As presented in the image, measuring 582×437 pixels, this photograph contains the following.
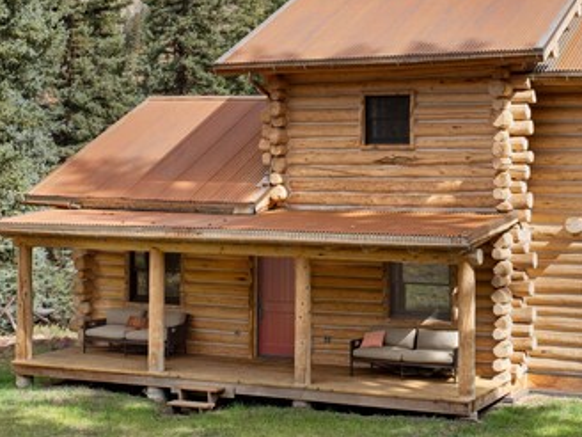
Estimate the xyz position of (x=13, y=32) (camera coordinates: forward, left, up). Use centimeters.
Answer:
(2188, 635, 425)

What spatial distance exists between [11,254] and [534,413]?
15.5 metres

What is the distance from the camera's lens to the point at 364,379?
1562 centimetres

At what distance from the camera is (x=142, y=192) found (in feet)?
60.2

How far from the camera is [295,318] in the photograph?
15.8 m

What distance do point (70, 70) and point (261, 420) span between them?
1004 inches

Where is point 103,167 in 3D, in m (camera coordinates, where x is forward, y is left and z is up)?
(19.79, 3.85, 1.05)

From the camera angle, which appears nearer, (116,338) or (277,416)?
(277,416)

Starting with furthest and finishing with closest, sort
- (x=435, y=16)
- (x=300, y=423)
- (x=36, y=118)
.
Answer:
(x=36, y=118), (x=435, y=16), (x=300, y=423)

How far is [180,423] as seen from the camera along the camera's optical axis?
14.5m

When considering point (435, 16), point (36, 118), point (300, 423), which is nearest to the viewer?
point (300, 423)

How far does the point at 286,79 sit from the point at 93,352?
21.2ft

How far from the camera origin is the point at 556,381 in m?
16.1

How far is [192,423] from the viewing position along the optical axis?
47.5ft

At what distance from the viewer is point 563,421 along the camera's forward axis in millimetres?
14035

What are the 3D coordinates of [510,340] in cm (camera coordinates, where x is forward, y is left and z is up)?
(1574, -362, -200)

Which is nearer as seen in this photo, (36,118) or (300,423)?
(300,423)

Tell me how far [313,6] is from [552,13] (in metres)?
5.25

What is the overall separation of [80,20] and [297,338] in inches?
999

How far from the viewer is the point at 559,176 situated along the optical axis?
626 inches

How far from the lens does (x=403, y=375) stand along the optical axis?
15773mm

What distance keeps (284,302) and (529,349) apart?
444 centimetres

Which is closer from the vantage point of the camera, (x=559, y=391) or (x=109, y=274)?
(x=559, y=391)
